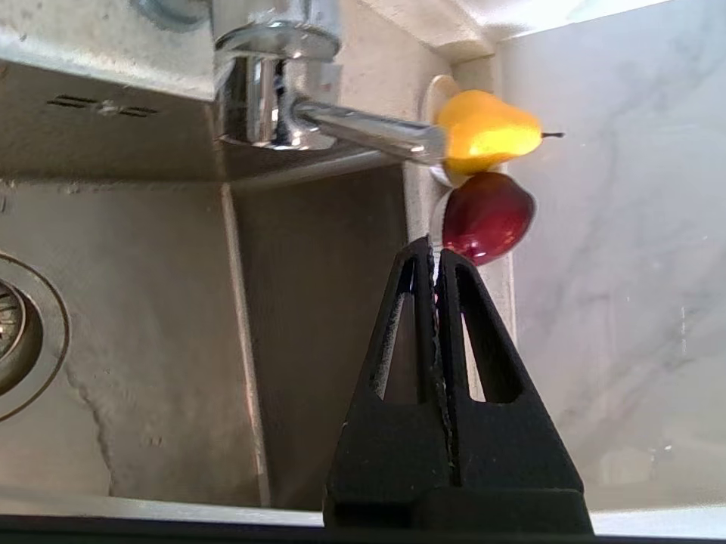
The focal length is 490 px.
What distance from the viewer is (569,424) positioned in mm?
535

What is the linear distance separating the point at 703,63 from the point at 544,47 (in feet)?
0.474

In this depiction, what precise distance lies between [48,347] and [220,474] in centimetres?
23.2

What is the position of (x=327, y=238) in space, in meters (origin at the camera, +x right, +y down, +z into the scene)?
(-0.034, -0.034, 0.500)

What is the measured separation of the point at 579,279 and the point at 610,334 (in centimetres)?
6.4

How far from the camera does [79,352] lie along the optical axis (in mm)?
411

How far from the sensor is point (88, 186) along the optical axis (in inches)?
16.63

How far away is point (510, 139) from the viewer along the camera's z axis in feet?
1.547

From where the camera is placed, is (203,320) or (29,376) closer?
(29,376)

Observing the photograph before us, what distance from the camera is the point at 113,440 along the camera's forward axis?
434mm

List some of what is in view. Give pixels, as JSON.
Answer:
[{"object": "faucet", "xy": [275, 91]}]

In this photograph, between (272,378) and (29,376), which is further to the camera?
(272,378)

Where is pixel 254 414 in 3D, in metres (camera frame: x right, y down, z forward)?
(-0.122, 0.162, 0.567)

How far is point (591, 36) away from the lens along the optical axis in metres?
0.480

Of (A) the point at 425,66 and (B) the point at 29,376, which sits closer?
(B) the point at 29,376

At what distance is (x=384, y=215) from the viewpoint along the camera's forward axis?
0.469 m

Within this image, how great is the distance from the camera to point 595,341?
20.14 inches

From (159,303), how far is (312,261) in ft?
0.499
